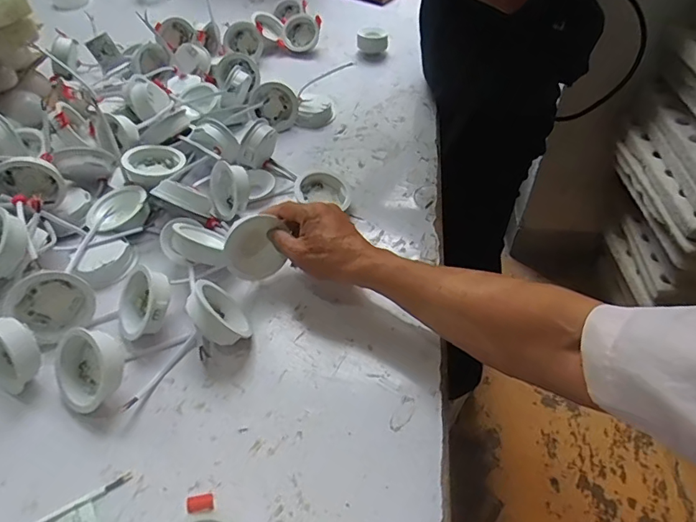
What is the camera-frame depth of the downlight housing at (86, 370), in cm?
43.2
